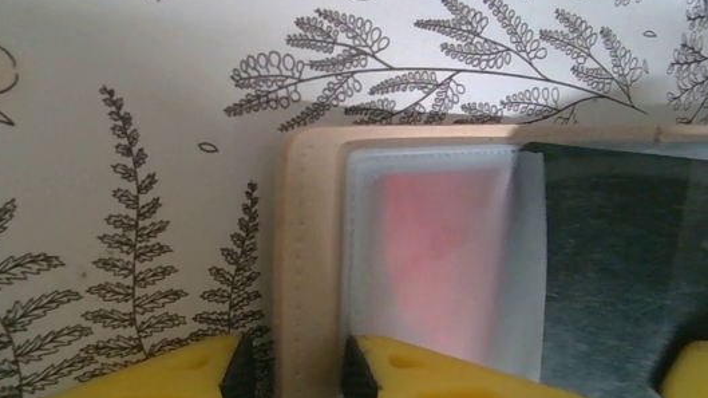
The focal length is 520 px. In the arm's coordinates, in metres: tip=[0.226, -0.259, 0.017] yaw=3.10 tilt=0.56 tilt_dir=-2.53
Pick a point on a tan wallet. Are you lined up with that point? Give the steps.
Tan wallet: pixel (311, 245)
Spot straight below the gripper: (301, 353)
Offset right in the picture ≈ 0.003 m
Offset up in the picture ≈ 0.019 m
Picture right, in the arm's axes = (cos(yaw), sin(yaw)) = (cos(3.10), sin(3.10)) = (-0.999, 0.042)
Picture up, in the arm's axes = (-sin(yaw), cos(yaw)) = (-0.042, -0.999)
Move = offset right · picture right + offset up · picture up = 0.003 · (-0.999, 0.042) + 0.019 · (-0.042, -0.999) = (-0.004, -0.019) m
New position = tip + move = (0.226, -0.259) + (-0.004, -0.019) = (0.222, -0.278) m
Length of the move = √((-0.004)² + (-0.019)²) = 0.019 m
Lined up (within 0.02 m)? 0.019 < 0.02, so yes
